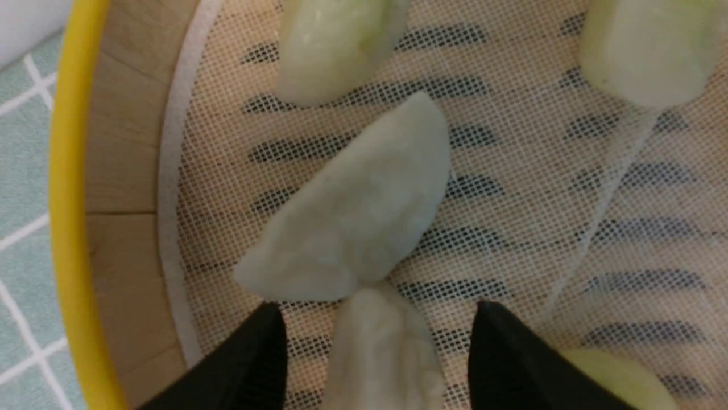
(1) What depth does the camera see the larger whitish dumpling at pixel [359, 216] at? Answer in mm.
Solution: I'd say 120 millimeters.
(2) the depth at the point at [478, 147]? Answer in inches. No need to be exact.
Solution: That's 5 inches.
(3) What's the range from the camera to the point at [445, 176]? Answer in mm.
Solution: Estimated at 122 millimeters.
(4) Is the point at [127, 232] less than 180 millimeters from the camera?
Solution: yes
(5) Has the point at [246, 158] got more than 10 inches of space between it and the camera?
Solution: no
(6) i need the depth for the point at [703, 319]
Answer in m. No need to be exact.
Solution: Looks like 0.13 meters.
